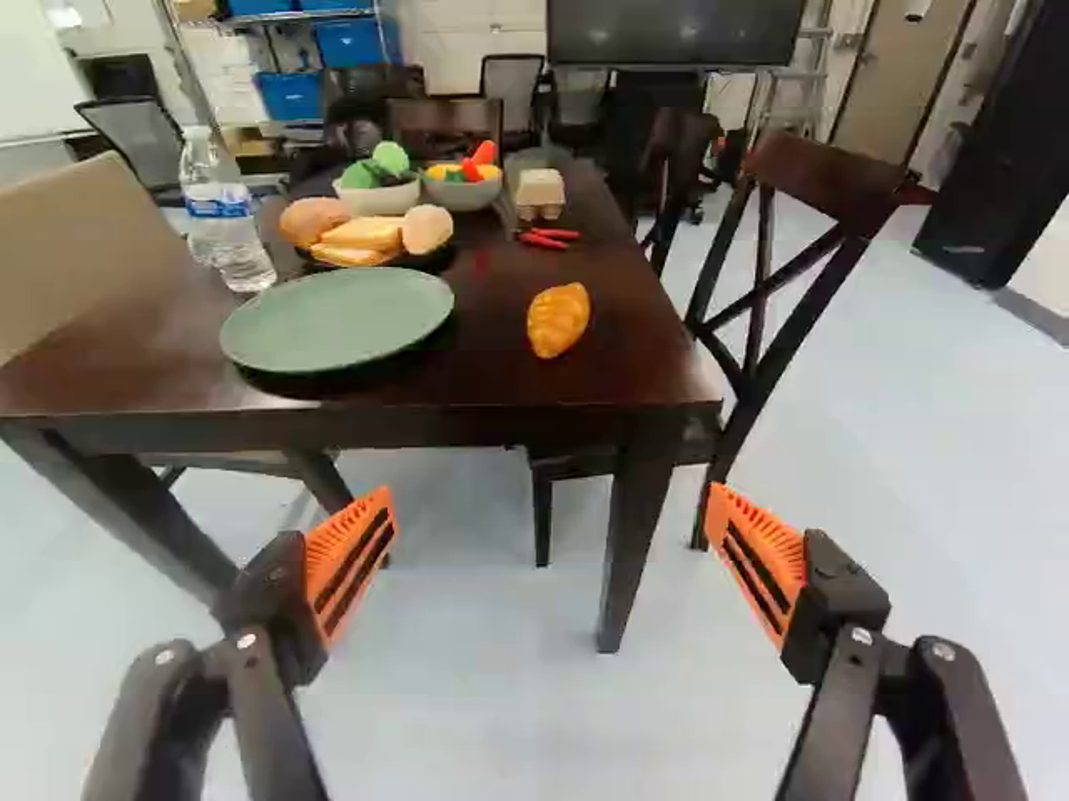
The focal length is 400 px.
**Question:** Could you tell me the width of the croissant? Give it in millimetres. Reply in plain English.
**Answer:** Around 70 mm across.

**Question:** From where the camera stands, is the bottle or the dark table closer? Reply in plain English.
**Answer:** It's the dark table.

